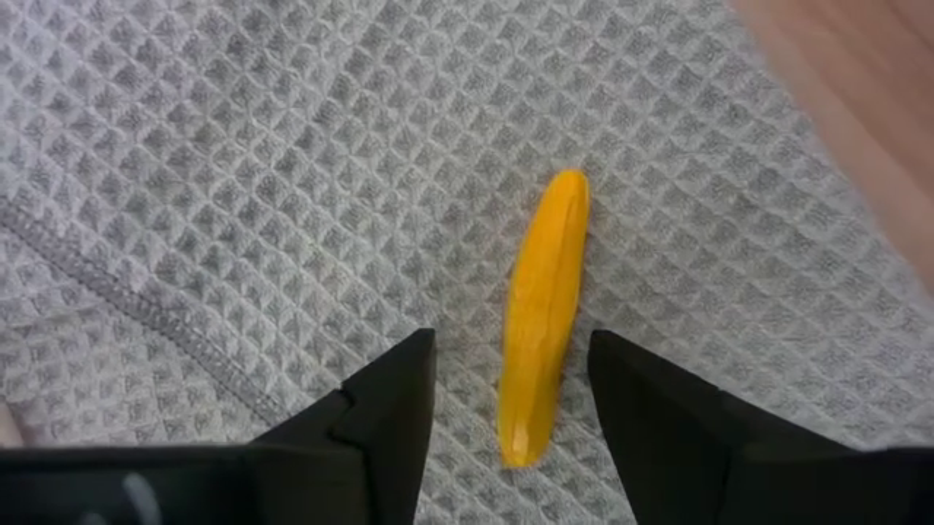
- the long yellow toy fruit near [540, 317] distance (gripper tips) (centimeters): 1.1
